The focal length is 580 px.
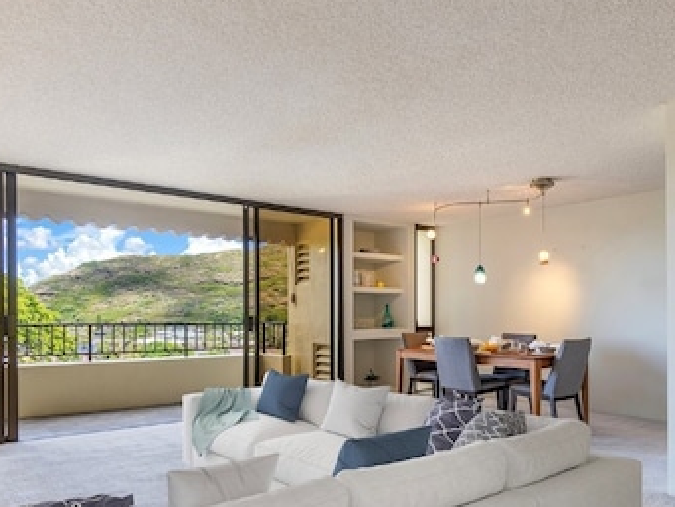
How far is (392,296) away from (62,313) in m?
4.70

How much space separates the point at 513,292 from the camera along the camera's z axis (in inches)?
297

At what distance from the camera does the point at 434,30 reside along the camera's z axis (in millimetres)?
2727

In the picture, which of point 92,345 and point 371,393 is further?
point 92,345

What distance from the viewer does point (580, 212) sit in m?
6.87

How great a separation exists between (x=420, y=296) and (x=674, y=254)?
17.2 ft

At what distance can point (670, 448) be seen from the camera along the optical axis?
11.4 feet

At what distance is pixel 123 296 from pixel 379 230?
409cm

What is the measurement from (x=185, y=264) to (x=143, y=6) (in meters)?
7.38

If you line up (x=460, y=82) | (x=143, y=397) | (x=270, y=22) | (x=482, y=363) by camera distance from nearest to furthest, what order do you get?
(x=270, y=22), (x=460, y=82), (x=482, y=363), (x=143, y=397)

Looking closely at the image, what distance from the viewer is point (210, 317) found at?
9076 mm

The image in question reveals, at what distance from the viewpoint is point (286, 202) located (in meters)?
7.10

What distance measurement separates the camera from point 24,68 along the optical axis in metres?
3.20

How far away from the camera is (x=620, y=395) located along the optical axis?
6.27m

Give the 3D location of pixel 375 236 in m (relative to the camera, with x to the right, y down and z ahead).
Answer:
(0.60, -0.22, 9.01)

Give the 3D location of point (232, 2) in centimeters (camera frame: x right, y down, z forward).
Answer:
(-43, -102, 252)

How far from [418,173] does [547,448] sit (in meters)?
3.74

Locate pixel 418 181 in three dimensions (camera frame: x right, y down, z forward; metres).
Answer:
(0.83, -0.70, 5.87)

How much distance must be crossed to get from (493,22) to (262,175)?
10.8ft

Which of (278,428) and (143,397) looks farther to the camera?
(143,397)

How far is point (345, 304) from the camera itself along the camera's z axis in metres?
7.76

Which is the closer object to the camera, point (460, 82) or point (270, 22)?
point (270, 22)

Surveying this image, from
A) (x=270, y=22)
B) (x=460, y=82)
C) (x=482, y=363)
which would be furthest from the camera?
(x=482, y=363)
